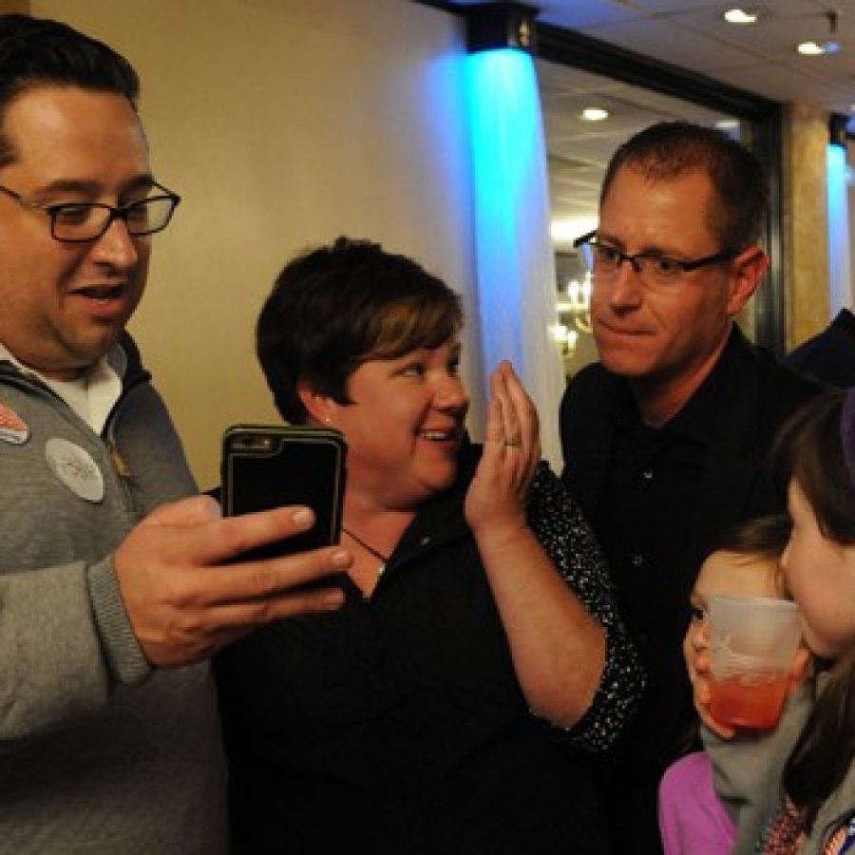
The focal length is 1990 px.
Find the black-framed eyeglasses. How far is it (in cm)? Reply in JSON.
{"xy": [641, 261], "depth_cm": 192.3}
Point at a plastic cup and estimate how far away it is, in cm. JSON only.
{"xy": [750, 658], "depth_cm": 151.5}
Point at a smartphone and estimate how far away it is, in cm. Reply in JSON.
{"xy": [285, 480], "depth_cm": 135.1}
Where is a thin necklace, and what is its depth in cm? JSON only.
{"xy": [369, 550], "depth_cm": 176.6}
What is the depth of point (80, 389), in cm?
158.7
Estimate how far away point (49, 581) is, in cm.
133.8
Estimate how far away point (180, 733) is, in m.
1.528
